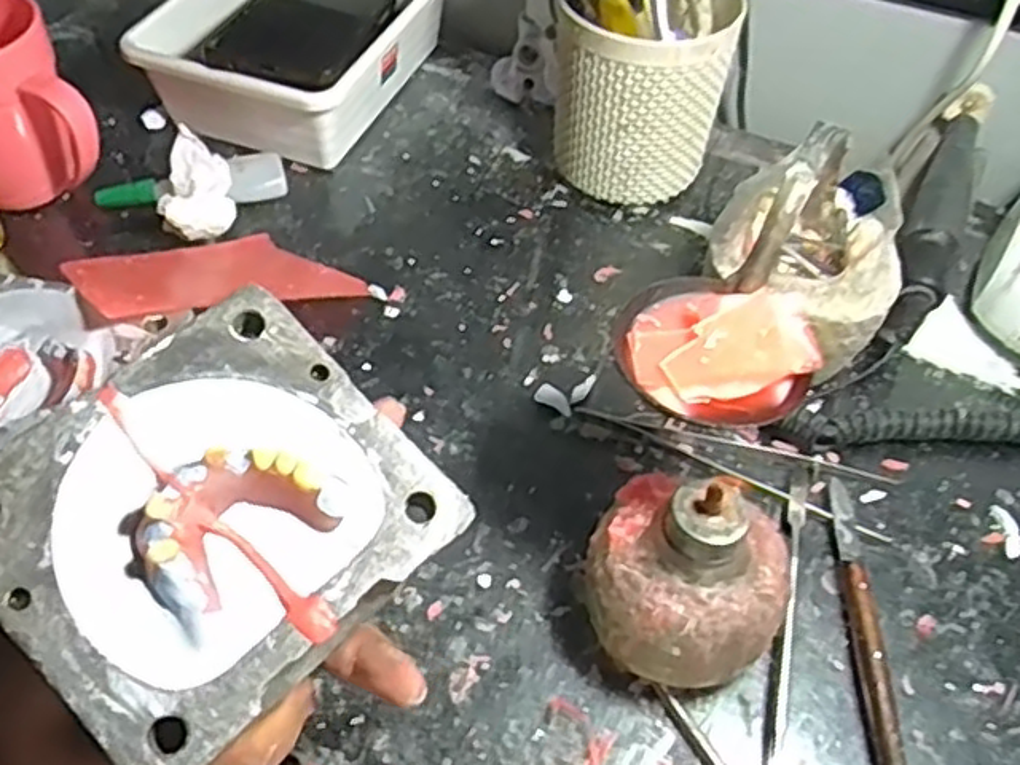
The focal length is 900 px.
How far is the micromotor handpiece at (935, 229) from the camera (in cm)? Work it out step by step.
Edges: (947, 121), (906, 343)
True span ≈ 11.9 cm
Apparent span = √((947 − 906)² + (343 − 121)²) = 226 px
Depth = focal length × true span ÷ apparent span = 900 × 11.9 ÷ 226 = 47.4 cm
